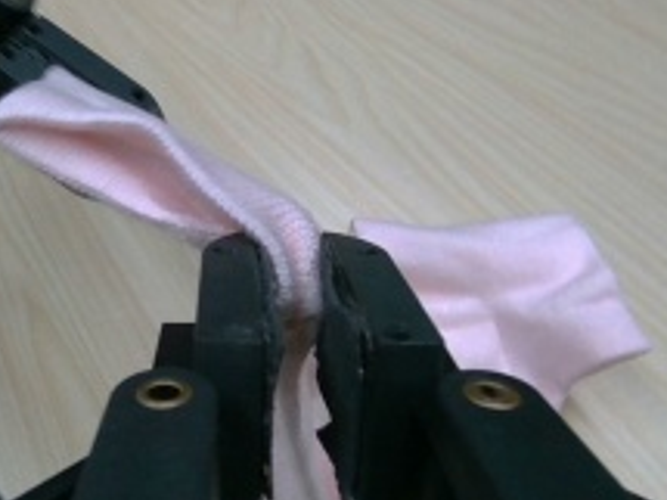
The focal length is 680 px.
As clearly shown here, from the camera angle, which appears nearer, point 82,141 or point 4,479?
point 82,141

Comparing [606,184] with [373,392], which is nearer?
[373,392]

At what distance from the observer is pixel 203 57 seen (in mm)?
358

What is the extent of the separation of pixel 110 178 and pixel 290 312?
44 mm

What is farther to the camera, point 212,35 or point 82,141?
point 212,35

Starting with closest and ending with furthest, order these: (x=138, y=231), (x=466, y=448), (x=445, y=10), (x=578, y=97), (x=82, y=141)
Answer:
(x=466, y=448)
(x=82, y=141)
(x=138, y=231)
(x=578, y=97)
(x=445, y=10)

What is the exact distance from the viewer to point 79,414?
0.234 meters

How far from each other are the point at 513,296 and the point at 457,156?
0.099 metres

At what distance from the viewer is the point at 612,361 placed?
231 mm

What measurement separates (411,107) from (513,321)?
140mm

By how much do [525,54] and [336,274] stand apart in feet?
1.037

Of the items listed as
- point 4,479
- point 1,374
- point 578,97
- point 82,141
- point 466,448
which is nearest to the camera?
point 466,448

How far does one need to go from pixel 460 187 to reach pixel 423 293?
75 millimetres

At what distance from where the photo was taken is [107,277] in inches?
10.63

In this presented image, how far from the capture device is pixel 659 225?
31.0 centimetres

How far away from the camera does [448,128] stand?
1.106 ft

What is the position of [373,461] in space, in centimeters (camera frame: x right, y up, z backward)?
(0.4, -2.5, -8.0)

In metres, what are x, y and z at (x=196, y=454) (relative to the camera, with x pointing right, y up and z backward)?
(-0.012, -0.019, -0.060)

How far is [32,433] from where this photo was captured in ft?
0.749

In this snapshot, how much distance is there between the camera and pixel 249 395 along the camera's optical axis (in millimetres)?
76

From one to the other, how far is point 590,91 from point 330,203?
0.153 metres

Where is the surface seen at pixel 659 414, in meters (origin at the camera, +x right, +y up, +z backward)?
(0.113, -0.058, -0.257)

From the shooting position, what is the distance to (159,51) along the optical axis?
0.360m
